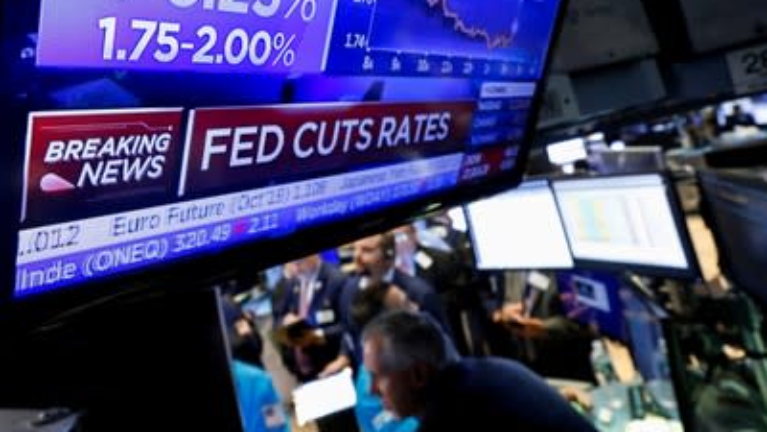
Prompt: Which is nearest the camera out of point [165, 43] and the man in suit located at [315, 313]? Use a full sentence.
Response: Between the man in suit located at [315, 313] and point [165, 43], the nearer to the camera turns out to be point [165, 43].

Prompt: Which is nearest the camera out of point [250, 168] and point [572, 219]? Use a full sentence.
Response: Between point [572, 219] and point [250, 168], the nearer to the camera turns out to be point [250, 168].

Prompt: Which is nearest the camera out of the computer monitor located at [626, 225] and point [81, 48]? Use a full sentence.
Response: Between point [81, 48] and the computer monitor located at [626, 225], the nearer to the camera turns out to be point [81, 48].

